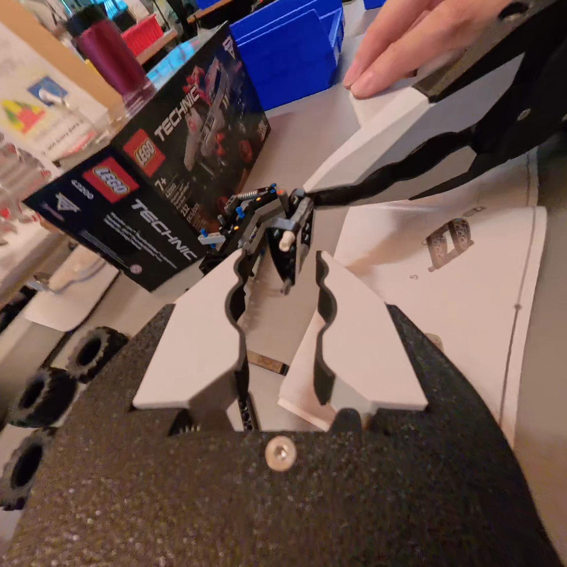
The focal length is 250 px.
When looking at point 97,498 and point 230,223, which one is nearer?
point 97,498

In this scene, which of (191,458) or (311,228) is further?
(311,228)

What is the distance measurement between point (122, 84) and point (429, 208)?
0.484 m

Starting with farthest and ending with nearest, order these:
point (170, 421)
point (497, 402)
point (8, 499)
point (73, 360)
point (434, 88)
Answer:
point (73, 360)
point (8, 499)
point (497, 402)
point (434, 88)
point (170, 421)

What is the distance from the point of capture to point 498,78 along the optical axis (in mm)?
108

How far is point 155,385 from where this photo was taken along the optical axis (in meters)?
0.067

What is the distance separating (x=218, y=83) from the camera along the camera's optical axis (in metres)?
0.303

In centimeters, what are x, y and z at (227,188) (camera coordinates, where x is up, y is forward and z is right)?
(12.3, 32.7, -7.2)

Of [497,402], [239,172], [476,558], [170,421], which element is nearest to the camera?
[476,558]

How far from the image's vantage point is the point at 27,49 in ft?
0.894

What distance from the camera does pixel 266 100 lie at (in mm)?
459

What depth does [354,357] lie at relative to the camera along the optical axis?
7.5 centimetres

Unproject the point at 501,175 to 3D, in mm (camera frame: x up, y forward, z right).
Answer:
(90, 210, 181)

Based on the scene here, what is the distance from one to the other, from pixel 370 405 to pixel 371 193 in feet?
0.391

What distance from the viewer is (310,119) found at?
39.2cm

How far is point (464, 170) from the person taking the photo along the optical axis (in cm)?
15.7

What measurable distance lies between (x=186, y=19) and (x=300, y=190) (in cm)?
377.9

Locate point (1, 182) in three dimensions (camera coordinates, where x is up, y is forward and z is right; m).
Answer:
(0.099, 0.245, -0.275)

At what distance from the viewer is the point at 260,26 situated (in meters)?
0.517

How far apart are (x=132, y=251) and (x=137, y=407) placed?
0.809 ft

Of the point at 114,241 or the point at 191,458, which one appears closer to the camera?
the point at 191,458

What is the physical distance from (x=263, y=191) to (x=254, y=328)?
5.98 inches
